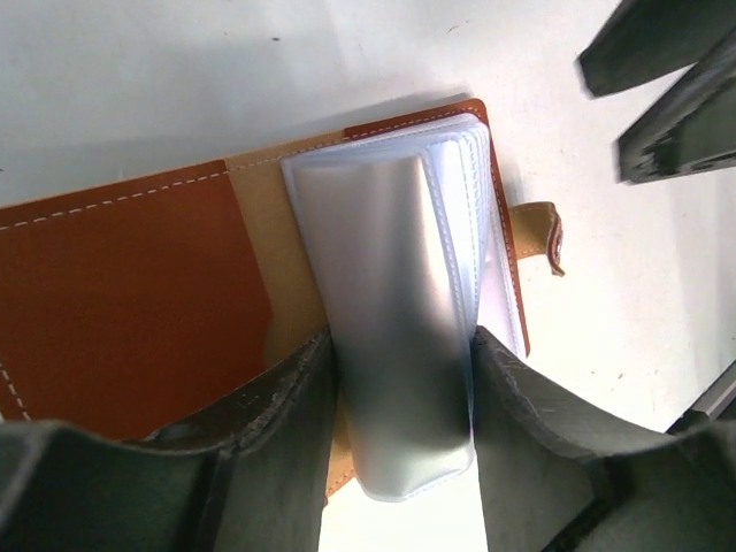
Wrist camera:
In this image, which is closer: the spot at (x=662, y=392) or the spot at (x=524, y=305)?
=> I'd say the spot at (x=524, y=305).
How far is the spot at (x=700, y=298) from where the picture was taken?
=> Its depth is about 27.9 centimetres.
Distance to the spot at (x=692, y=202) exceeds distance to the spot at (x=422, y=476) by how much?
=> It's 13.7 centimetres farther away.
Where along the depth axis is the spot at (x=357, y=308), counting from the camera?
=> About 12.0 centimetres.
